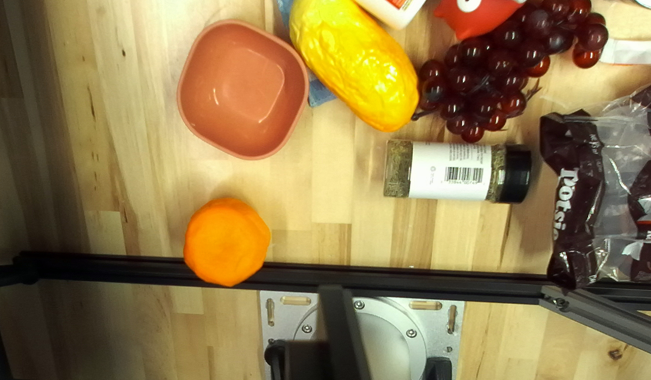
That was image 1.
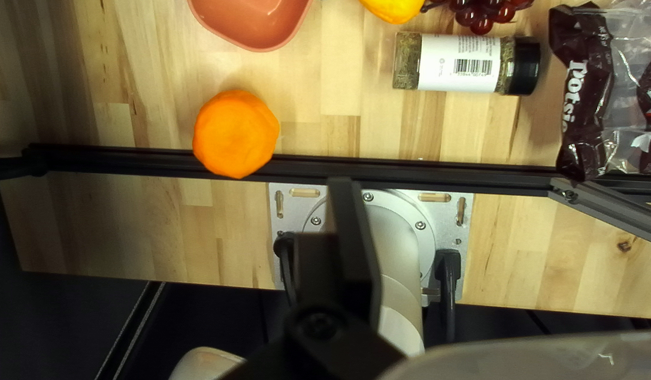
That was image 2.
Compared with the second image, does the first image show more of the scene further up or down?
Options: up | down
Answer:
up
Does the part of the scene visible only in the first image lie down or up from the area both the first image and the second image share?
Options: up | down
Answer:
up
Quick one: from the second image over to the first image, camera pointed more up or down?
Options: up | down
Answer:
up
